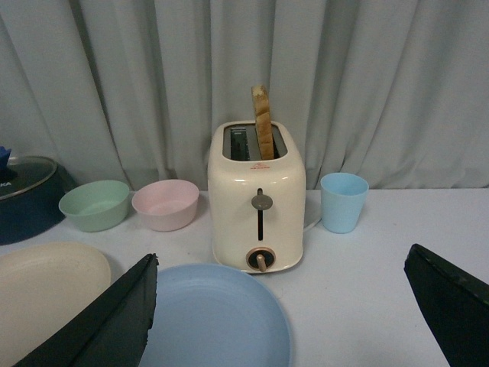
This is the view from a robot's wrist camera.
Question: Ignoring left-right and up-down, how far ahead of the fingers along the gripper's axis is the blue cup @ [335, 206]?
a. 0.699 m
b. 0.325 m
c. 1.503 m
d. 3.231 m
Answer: b. 0.325 m

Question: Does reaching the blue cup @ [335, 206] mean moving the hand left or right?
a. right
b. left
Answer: a. right

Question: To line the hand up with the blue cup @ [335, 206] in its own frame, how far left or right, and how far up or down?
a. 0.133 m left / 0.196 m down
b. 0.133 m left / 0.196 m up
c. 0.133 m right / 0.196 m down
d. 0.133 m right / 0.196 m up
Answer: c. 0.133 m right / 0.196 m down

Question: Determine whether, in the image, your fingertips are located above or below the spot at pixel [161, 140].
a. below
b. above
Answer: a. below

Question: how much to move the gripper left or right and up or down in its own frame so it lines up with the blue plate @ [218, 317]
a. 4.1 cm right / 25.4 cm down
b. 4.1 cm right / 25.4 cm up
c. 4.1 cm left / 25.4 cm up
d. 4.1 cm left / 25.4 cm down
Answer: d. 4.1 cm left / 25.4 cm down

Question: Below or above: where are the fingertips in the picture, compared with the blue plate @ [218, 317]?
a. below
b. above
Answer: b. above

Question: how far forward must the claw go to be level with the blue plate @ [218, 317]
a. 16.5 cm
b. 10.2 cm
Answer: a. 16.5 cm

